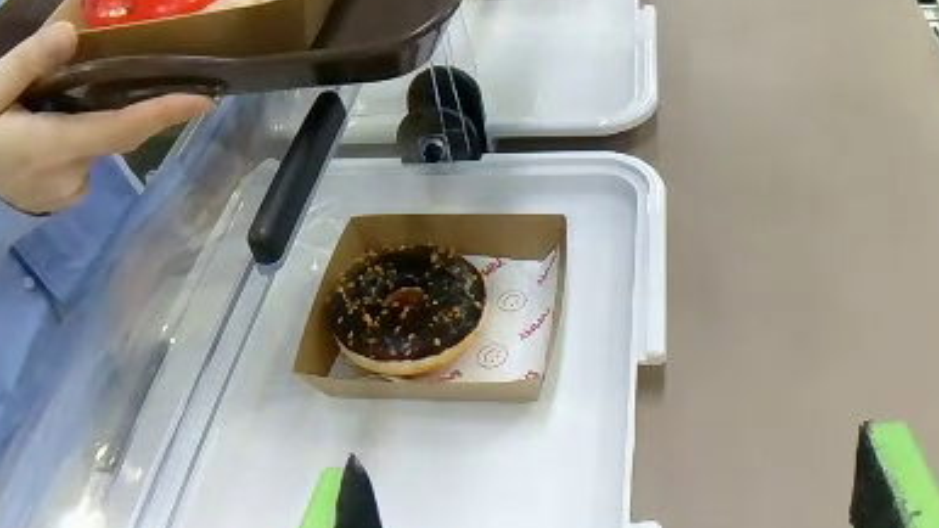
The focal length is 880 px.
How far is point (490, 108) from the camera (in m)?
0.68
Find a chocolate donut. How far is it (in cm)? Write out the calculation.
Pixel: (407, 305)
Opposite edges: (329, 302), (485, 302)
Span in the image = 485 - 329 = 156 px
Physical span ≈ 9.1 cm
Distance = focal length * physical span / span in the image = 880 * 9.1 / 156 = 51.3 cm
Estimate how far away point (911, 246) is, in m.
0.54
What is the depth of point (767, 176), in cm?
60.6
